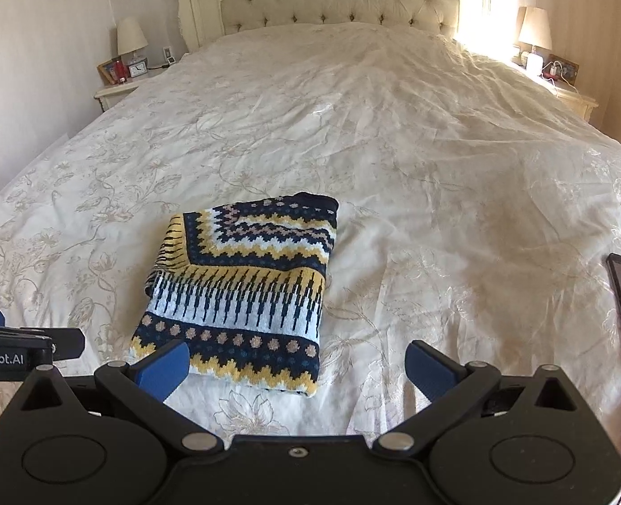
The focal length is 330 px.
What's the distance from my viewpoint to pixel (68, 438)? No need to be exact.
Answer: around 45 millimeters
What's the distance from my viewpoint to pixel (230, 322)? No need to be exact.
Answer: around 300 millimeters
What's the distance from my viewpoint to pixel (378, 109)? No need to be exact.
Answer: around 736 millimeters
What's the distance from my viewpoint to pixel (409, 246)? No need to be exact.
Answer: around 403 millimeters
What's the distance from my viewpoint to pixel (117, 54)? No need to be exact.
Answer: around 1479 millimeters
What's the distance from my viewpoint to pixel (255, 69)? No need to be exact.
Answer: around 1052 millimeters
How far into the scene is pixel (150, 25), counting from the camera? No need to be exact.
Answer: around 1458 millimeters
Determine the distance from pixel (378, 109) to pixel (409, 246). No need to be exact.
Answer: around 475 millimeters
